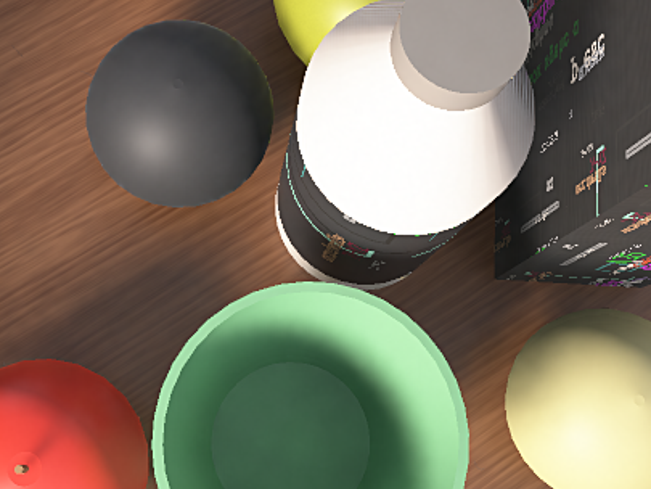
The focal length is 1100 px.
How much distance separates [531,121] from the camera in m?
0.298

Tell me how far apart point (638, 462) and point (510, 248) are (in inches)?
3.50

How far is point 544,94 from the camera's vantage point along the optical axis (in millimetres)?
370

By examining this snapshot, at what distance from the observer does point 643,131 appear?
11.00 inches

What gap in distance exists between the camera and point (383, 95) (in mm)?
268

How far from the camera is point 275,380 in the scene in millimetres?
406

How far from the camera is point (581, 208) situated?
326 millimetres

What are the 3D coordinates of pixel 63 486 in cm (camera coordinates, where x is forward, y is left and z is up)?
(33.4, 7.9, -7.3)

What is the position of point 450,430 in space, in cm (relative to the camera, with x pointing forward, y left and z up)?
(32.7, -3.7, -5.5)

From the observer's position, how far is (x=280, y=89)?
431 millimetres

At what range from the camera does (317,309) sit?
34.2 centimetres

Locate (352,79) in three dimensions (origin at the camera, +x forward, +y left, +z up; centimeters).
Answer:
(27.7, -0.7, 4.2)

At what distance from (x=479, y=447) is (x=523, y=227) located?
86 millimetres

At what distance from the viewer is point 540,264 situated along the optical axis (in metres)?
0.389
